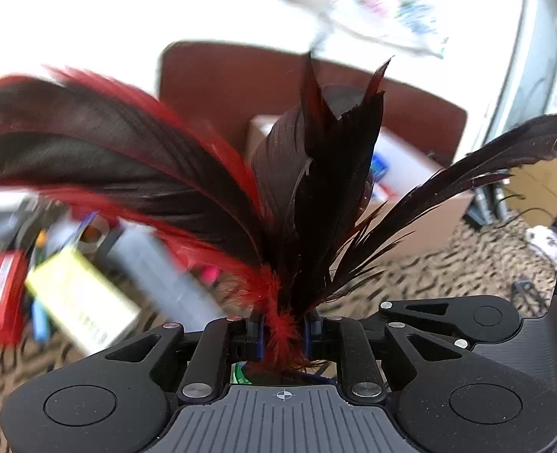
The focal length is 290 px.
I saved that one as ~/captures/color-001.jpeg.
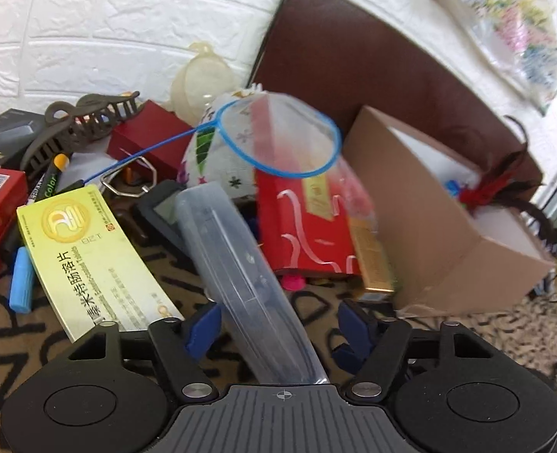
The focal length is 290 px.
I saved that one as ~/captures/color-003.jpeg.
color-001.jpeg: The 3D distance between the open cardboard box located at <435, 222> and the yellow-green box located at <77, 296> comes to 48.7 cm.
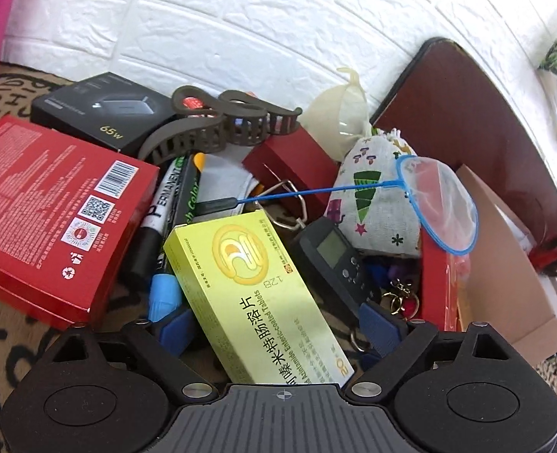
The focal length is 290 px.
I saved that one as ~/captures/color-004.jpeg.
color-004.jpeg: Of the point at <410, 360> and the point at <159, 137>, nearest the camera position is the point at <410, 360>.
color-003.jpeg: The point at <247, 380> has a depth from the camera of 16.6 cm.
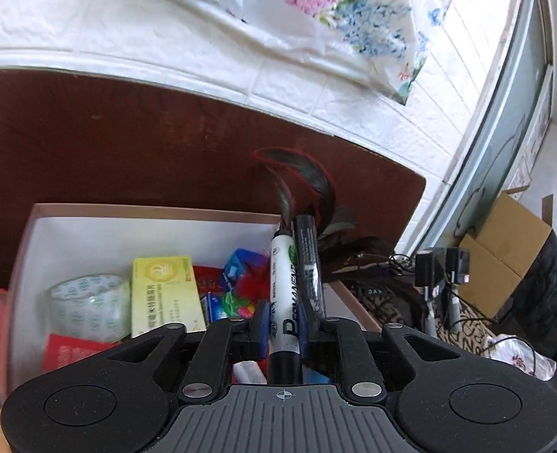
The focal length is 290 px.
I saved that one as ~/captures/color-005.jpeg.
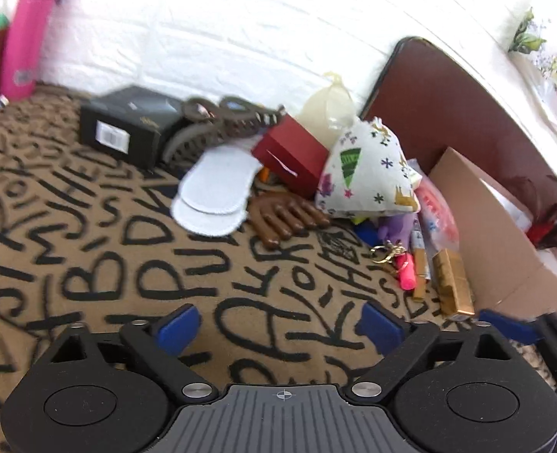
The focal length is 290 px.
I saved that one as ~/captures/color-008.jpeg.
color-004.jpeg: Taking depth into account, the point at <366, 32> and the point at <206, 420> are 36.1 cm apart.
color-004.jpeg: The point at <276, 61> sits 29.0 cm from the camera.
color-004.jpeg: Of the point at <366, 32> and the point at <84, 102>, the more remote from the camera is the point at <366, 32>.
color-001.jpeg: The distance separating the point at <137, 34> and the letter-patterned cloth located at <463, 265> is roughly 64.7 cm.
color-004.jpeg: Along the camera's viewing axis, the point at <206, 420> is 4.9 cm out.
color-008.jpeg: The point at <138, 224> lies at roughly 19.9 cm from the camera.
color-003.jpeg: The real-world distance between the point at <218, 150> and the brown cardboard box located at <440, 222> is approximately 20.0 cm.
